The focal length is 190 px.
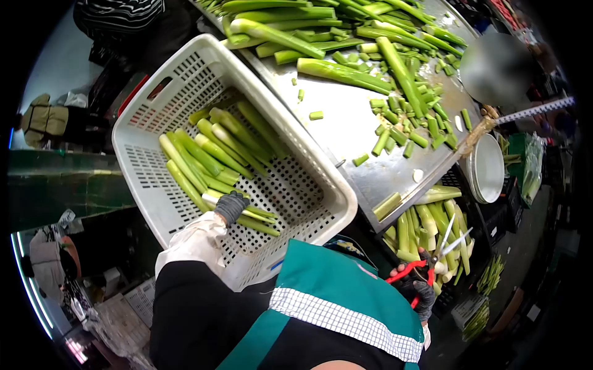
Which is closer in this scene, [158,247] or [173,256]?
[173,256]

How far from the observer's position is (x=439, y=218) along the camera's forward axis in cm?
54.5

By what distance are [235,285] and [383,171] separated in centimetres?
47.9

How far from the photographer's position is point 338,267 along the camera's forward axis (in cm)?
23.7

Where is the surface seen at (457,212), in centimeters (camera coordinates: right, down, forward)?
(61.6, 9.8, 52.4)

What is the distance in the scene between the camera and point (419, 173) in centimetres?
41.5

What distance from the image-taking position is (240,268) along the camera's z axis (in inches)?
21.60

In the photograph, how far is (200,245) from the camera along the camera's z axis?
0.342 meters

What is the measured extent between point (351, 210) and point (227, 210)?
344mm

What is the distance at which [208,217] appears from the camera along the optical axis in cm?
44.6

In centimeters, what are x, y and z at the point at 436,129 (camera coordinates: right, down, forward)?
(38.2, -15.4, 39.6)

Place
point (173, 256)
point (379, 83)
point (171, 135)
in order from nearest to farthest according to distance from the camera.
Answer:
point (173, 256) → point (379, 83) → point (171, 135)

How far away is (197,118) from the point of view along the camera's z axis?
24.44 inches

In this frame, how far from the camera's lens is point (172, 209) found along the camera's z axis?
18.09 inches

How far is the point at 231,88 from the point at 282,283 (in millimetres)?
718

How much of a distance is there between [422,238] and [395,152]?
0.337 m

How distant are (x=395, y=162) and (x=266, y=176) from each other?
41.7 cm

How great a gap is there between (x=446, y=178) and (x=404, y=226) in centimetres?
25.4

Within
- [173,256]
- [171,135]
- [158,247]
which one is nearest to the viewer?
[173,256]

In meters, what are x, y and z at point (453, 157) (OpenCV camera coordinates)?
(0.440, -0.081, 0.394)

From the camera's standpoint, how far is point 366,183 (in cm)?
42.6

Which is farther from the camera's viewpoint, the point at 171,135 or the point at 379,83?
the point at 171,135
